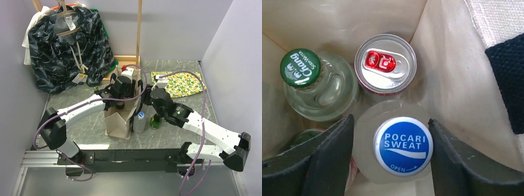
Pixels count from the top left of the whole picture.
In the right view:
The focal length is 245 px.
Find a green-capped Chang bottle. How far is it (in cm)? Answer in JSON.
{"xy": [302, 68], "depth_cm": 16.0}
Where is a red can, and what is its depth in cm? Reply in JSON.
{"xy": [385, 64], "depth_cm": 20.2}
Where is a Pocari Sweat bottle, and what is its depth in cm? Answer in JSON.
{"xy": [402, 145], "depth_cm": 11.9}
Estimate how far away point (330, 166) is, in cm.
10.3
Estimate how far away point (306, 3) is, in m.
0.154
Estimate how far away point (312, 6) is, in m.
0.160
